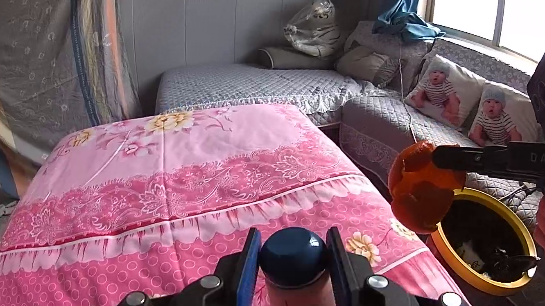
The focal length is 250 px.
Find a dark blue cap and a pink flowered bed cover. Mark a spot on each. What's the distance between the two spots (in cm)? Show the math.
Dark blue cap: at (293, 255), depth: about 10.6 cm
Pink flowered bed cover: at (141, 204), depth: about 33.7 cm
Offset across the image: about 23.9 cm
Depth offset = 33.7 - 10.6 = 23.1 cm
Straight-line distance = sqrt(offset across the image^2 + depth offset^2) = sqrt(23.9^2 + 23.1^2) = 33.2 cm
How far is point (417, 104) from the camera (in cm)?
128.2
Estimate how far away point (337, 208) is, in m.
0.362
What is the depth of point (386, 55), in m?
1.626
